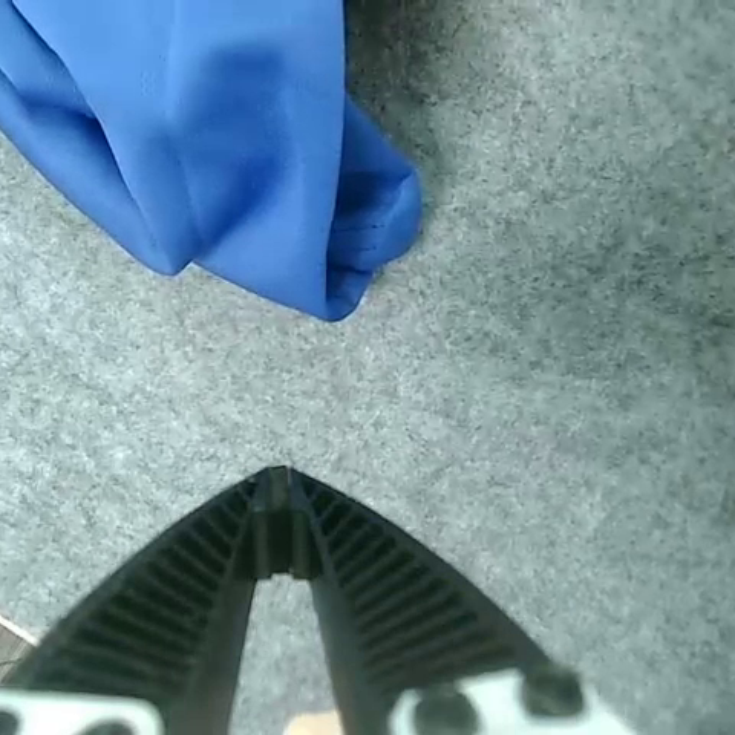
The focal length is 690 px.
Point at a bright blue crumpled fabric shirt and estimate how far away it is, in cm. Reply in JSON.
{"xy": [210, 138], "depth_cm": 16.9}
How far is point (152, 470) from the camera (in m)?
0.25
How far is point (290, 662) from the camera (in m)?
0.26
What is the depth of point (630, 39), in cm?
21.1
